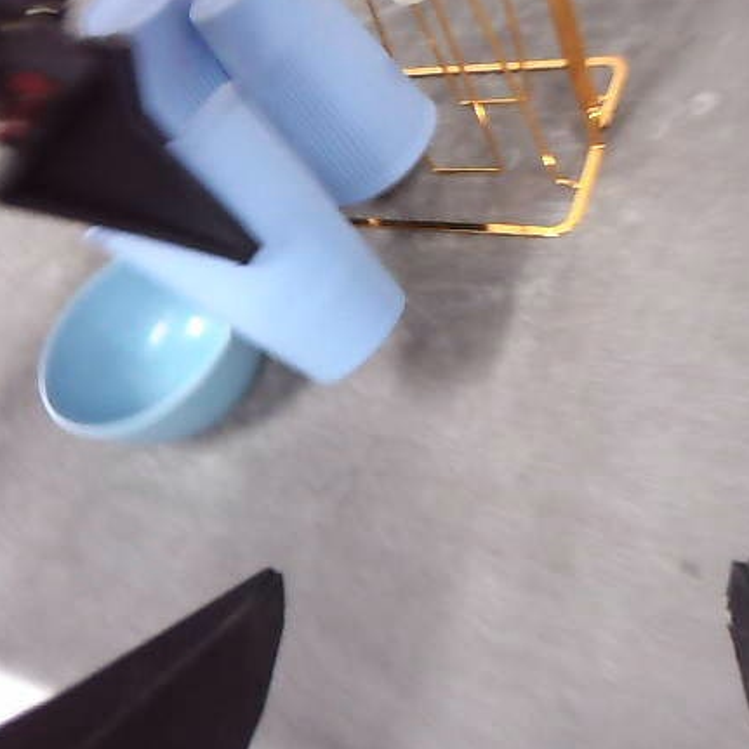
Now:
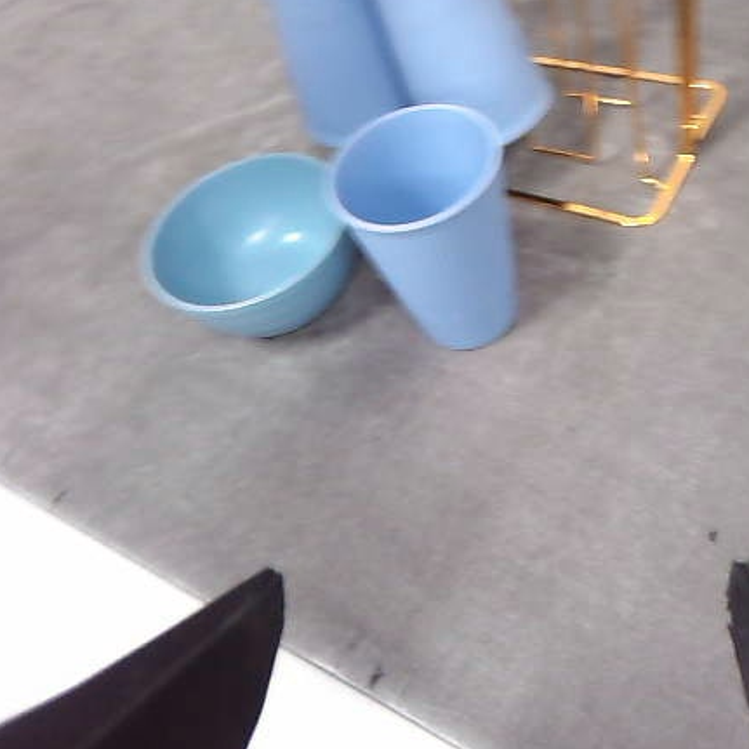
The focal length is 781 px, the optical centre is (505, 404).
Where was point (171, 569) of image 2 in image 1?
hidden
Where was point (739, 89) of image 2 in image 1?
[640, 59]
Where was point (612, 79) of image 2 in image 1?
[501, 76]
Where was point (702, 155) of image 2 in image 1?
[613, 141]
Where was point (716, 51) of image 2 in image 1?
[609, 21]
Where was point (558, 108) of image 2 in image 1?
[452, 121]
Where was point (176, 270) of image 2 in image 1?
[81, 383]
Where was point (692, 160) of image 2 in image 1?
[603, 150]
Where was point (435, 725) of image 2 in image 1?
out of view
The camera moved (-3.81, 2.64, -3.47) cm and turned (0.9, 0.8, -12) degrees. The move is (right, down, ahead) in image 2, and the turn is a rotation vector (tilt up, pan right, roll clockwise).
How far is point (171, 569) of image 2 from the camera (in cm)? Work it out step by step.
Same point in image 1: hidden, so can't triangulate
Depth by eye ≈ 39.5 cm
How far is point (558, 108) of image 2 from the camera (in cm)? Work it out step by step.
Same point in image 1: (452, 121)
Lens distortion: small
Corrected for the turn = (452, 121) rotated by (-0.9, -0.8, 12) degrees = (500, 129)
Disparity in x = 500 - 558 = -58 px
Pixels from centre = 500 - 505 = -5 px
Depth = (focal length * move right - pixels from centre * move ahead) / disparity = (781 * (-3.81) - (-5) * (-3.47)) / (-58) = (-2975.61 - 17.35) / (-58) = -2992.96 / (-58) = 51.6 cm
